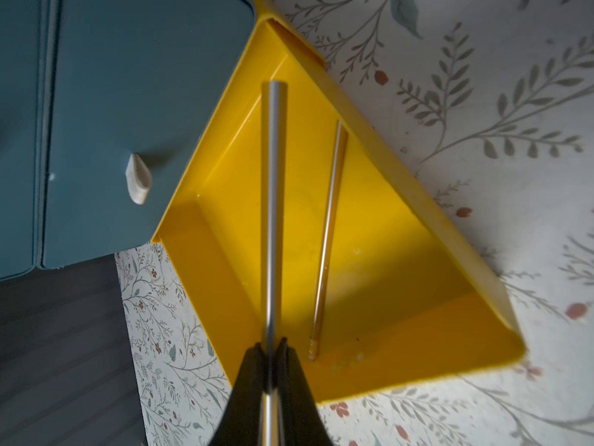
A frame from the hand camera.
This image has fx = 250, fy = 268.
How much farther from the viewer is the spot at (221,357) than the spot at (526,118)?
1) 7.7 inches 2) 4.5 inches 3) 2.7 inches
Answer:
3)
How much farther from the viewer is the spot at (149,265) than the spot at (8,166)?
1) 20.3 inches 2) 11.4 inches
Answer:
2)
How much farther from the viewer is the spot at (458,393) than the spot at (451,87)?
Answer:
0.9 inches.
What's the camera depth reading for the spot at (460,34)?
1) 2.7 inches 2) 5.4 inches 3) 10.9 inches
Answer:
2)
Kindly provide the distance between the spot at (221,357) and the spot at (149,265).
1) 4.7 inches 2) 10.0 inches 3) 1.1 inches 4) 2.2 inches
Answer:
2)
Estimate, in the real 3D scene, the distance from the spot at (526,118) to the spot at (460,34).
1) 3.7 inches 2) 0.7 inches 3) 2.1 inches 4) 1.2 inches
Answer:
3)
